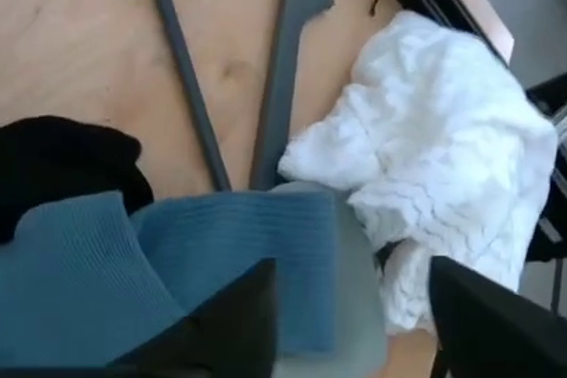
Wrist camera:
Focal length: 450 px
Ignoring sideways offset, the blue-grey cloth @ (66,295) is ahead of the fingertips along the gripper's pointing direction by 45 mm.
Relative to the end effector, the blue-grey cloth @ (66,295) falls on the left.
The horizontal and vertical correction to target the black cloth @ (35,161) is 123 mm left and 5 mm up.
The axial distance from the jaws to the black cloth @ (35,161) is 80 mm.
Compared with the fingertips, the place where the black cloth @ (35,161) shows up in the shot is higher.
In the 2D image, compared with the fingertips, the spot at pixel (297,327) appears lower.
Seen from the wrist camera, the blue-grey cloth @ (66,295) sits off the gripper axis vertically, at 36 mm down.
